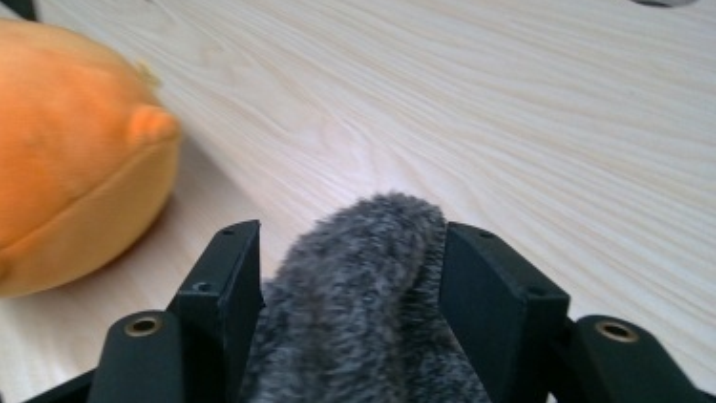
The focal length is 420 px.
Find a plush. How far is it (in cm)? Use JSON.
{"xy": [44, 132], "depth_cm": 15.8}
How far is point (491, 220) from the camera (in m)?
0.203
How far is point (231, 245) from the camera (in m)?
0.089
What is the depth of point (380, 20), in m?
0.333
